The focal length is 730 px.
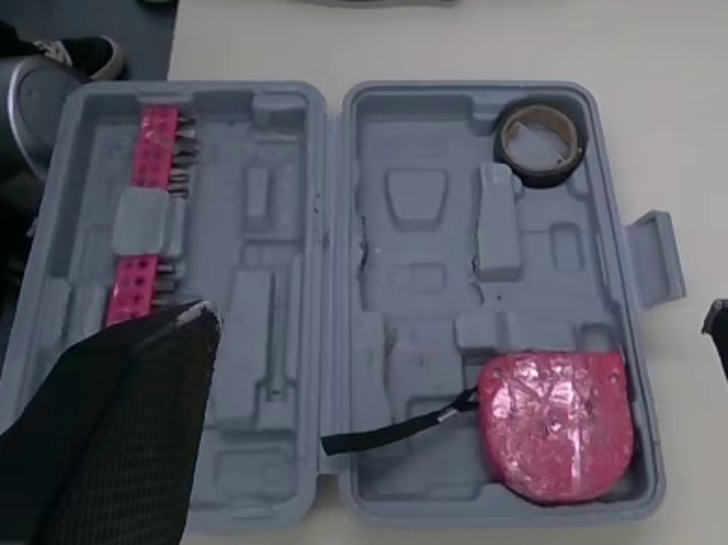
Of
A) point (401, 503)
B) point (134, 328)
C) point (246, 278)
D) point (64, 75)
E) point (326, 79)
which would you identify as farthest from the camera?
point (64, 75)

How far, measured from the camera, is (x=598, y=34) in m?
0.376

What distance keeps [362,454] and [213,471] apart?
55 millimetres

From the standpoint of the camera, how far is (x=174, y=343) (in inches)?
3.33

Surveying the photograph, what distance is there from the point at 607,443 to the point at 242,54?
0.839 feet

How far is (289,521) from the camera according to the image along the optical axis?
0.833ft

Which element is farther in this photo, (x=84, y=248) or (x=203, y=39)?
(x=203, y=39)

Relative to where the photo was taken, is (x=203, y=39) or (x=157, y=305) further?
(x=203, y=39)

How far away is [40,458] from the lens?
63 mm

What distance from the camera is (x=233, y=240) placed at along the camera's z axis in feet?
1.036

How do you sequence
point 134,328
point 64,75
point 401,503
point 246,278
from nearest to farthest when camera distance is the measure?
point 134,328, point 401,503, point 246,278, point 64,75

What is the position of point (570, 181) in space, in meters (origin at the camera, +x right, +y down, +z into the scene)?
(0.094, -0.042, 0.327)

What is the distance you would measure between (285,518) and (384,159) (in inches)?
6.46

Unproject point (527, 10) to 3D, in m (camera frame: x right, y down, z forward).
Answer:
(0.088, -0.141, 0.384)

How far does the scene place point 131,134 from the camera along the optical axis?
34.1cm

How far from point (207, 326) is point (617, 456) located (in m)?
0.209

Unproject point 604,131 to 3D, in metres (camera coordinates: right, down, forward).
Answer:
(0.118, -0.069, 0.349)

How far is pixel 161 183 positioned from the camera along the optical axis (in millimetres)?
320

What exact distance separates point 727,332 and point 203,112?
11.48 inches

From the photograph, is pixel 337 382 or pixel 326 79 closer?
pixel 337 382

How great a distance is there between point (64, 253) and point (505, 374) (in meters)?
0.188

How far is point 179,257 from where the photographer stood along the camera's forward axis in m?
0.309

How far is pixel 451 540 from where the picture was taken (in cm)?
26.7
